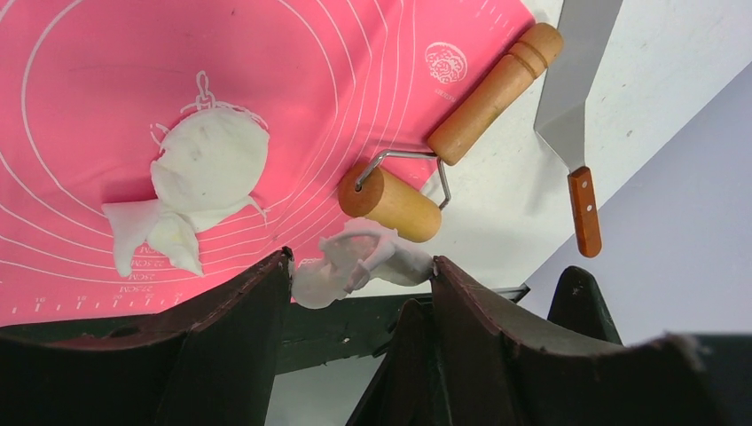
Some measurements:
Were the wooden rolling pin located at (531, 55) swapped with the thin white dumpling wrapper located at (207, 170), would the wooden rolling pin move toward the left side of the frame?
yes
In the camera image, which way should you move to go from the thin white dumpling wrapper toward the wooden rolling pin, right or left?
right
